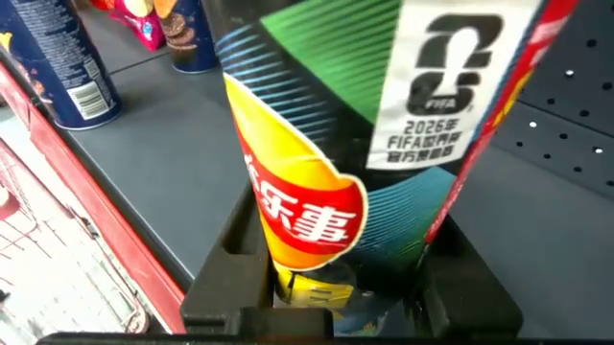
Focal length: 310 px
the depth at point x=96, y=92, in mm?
approx. 301 mm

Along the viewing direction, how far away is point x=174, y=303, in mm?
approx. 209 mm

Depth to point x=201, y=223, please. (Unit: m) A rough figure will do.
approx. 0.24 m

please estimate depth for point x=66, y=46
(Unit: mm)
approx. 264 mm

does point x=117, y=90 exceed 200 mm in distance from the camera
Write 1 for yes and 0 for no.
1

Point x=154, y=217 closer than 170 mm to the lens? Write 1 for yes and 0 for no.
0

